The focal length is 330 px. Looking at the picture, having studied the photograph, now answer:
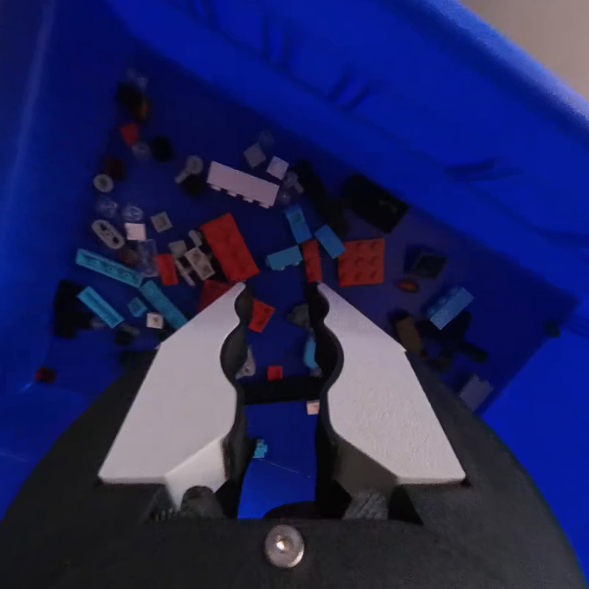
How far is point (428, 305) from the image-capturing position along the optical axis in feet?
0.62

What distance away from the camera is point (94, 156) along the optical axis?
151 millimetres

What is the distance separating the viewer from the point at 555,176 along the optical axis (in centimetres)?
9.2

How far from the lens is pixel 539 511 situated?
0.06 meters

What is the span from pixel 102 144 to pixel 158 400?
5.18 inches

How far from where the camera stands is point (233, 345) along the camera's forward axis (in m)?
0.10

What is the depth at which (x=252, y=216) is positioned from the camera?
0.553ft

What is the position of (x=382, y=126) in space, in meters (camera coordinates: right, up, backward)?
(0.028, 0.053, -0.112)

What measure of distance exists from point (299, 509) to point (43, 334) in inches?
7.03

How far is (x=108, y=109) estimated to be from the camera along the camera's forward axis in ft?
0.48

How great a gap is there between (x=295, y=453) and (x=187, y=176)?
17.9 cm

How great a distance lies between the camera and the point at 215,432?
69 mm

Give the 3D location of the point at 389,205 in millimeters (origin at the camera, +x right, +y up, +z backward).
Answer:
(45, 42, -166)

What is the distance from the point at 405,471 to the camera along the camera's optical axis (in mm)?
63

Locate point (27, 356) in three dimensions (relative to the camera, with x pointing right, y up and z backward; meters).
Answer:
(-0.141, -0.033, -0.168)
